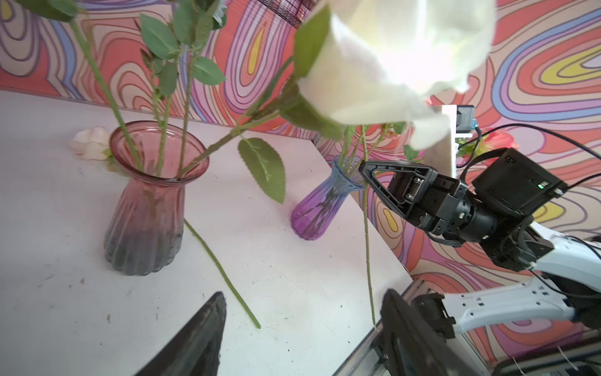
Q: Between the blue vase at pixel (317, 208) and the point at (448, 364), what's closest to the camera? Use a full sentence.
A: Checking the blue vase at pixel (317, 208) against the point at (448, 364), the one with less depth is the point at (448, 364).
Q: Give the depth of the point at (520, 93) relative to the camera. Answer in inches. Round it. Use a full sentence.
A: The distance from the camera to the point at (520, 93) is 23 inches.
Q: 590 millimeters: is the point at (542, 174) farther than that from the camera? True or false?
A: False
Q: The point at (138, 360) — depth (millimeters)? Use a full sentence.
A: In this image, the depth of the point at (138, 360) is roughly 277 millimeters.
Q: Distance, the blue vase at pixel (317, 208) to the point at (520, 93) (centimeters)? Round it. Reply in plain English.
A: Straight-line distance, the blue vase at pixel (317, 208) to the point at (520, 93): 64 centimeters.
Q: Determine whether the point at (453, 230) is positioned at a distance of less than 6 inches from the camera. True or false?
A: False
